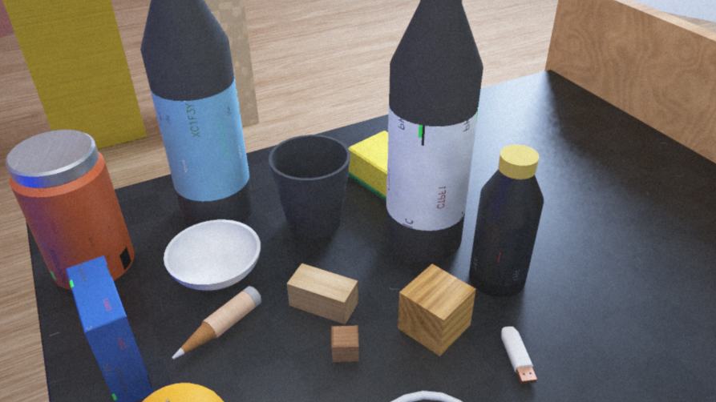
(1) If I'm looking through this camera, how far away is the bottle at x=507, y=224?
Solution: 48.9 centimeters
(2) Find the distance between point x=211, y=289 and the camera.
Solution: 53.1 centimeters
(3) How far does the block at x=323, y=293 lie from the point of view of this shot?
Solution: 50.9 centimeters
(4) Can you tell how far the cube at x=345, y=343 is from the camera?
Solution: 47.4 centimeters
